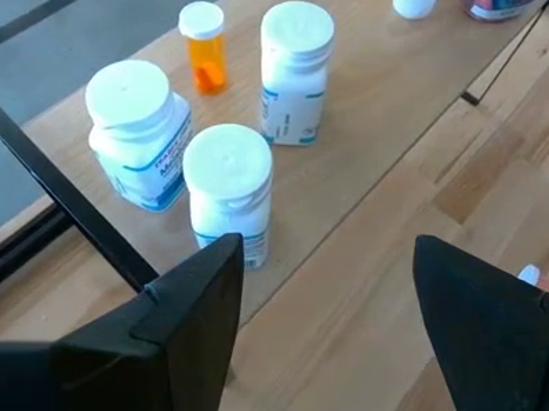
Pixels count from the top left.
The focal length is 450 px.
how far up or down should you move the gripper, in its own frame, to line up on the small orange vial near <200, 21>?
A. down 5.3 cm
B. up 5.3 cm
B

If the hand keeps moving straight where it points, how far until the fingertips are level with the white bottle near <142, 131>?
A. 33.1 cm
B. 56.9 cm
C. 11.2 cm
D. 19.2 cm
C

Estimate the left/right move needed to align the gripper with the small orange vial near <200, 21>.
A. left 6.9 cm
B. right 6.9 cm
A

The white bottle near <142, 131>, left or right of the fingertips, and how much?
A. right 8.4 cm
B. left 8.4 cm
B

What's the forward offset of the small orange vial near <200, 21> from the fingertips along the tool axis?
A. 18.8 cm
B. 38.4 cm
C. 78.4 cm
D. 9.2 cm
A

